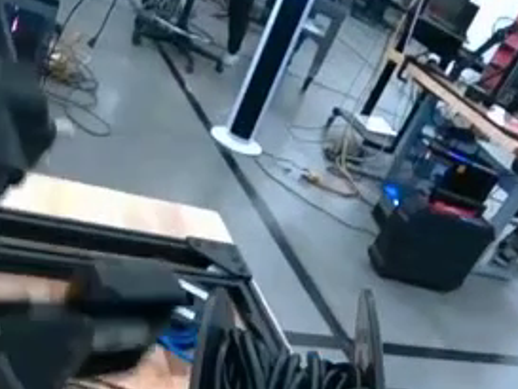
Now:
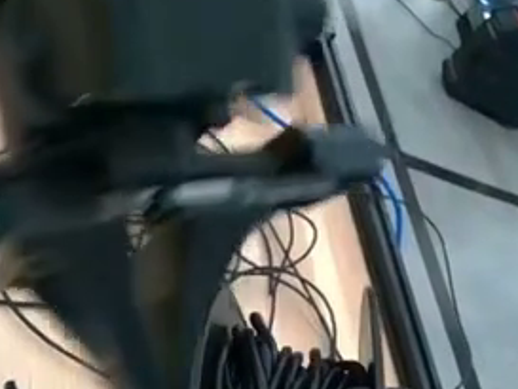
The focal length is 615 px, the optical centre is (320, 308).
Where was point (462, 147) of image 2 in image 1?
[405, 320]
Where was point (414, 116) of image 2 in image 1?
[354, 303]
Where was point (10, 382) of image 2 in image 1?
out of view
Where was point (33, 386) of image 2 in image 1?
out of view
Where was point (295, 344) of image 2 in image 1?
out of view
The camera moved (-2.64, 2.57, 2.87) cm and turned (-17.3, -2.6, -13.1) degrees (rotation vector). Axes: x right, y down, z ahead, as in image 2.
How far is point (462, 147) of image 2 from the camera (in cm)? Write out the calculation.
Same point in image 1: (405, 320)
Lens distortion: small
With the camera's turn undone = (405, 320) rotated by (17.3, 2.6, 13.1) degrees = (454, 154)
Disparity in x = 454 - 462 = -8 px, too small to triangulate
Depth ~ 247.8 cm
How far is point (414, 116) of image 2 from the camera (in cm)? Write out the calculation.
Same point in image 1: (354, 303)
Lens distortion: small
With the camera's turn undone = (354, 303) rotated by (17.3, 2.6, 13.1) degrees = (407, 124)
Disparity in y = 124 - 116 = 8 px, too small to triangulate
Depth ~ 238.3 cm
